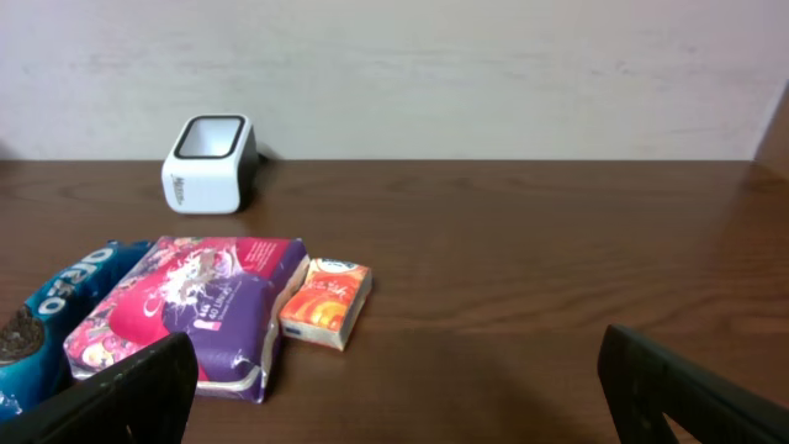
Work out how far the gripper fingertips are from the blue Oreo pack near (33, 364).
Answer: 28.0 cm.
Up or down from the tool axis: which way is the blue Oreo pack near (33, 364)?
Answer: Down.
